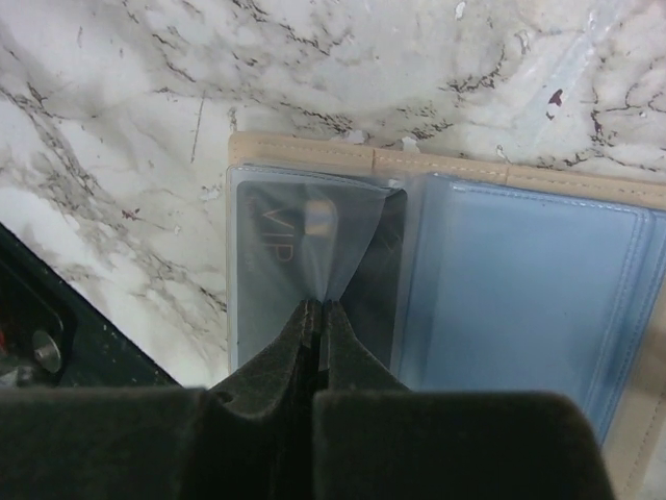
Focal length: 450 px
Input: Give the depth of the dark grey credit card located at x=276, y=245 relative to the camera. Give it in m.
Output: 0.145
Input: Give the depth of point x=565, y=68 relative to the camera. Give it in m.
Output: 0.125
Input: Give the depth of point x=616, y=146 relative to the camera. Give it in m.
Output: 0.124
Input: Give the depth of point x=261, y=179 relative to the camera. Give it in m.
Output: 0.139
Input: Give the depth of point x=483, y=361 relative to the camera. Give it in m.
Output: 0.142
Input: Give the depth of point x=278, y=235 relative to the camera. Give it in m.
Output: 0.144
Input: From the camera, how far is point x=72, y=166? Give it in m.
Output: 0.247
